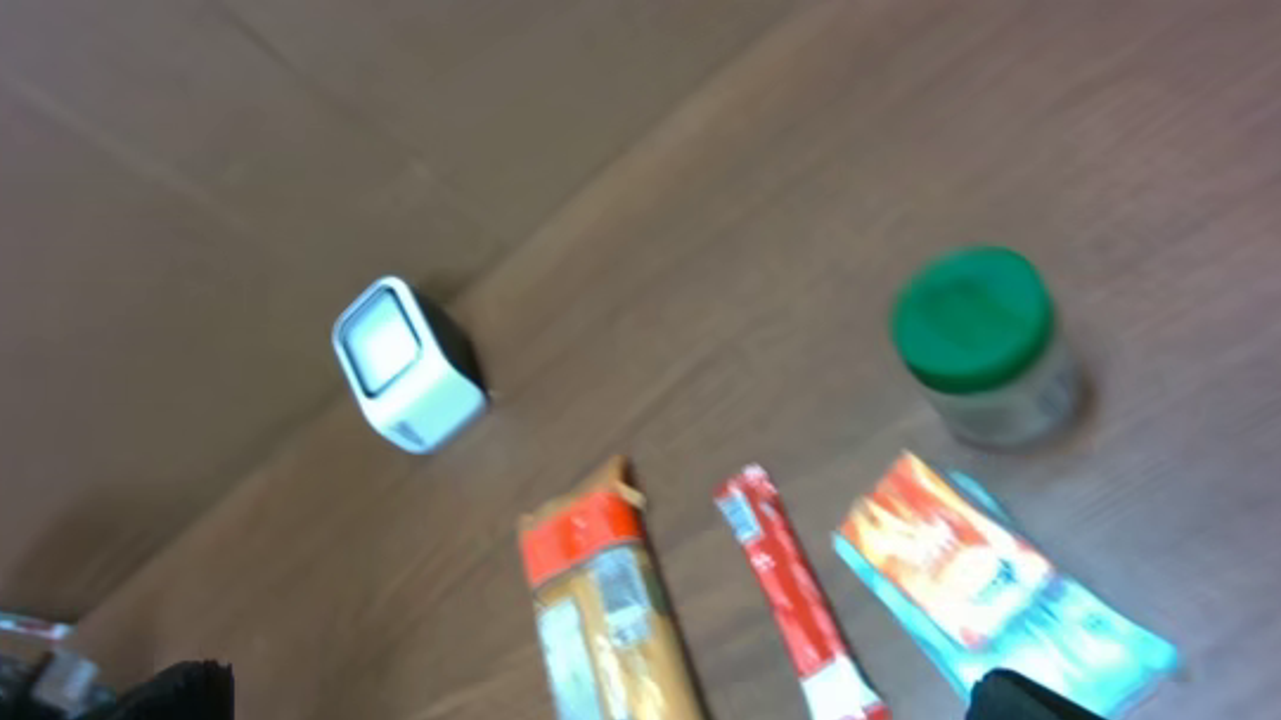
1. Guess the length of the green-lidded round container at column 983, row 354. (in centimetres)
about 10 cm
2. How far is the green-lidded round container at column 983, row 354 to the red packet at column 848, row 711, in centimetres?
about 18 cm
